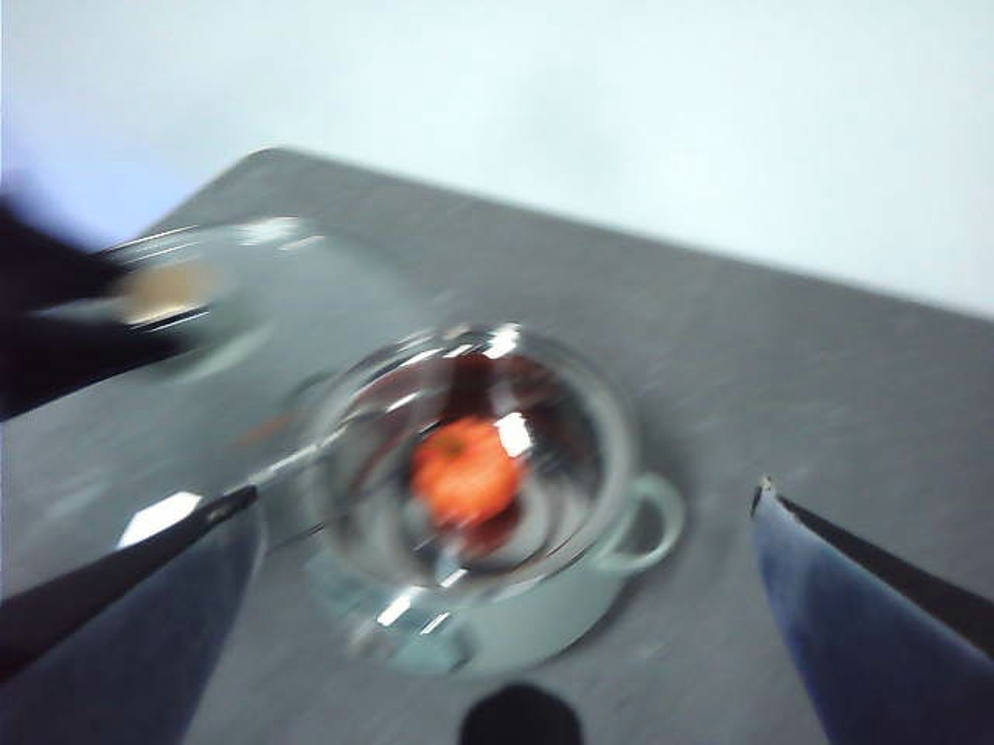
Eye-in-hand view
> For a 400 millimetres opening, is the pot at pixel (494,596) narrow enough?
Yes.
